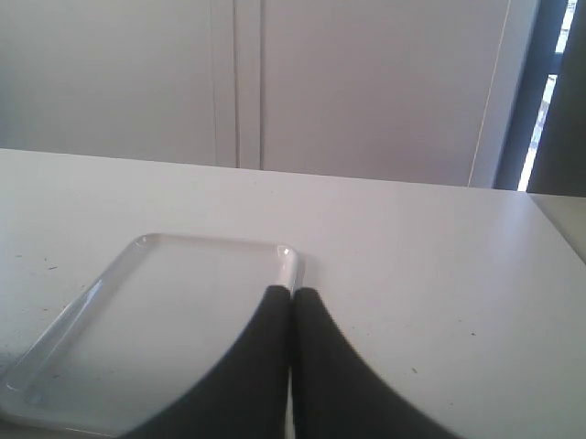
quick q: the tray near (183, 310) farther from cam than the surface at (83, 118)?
no
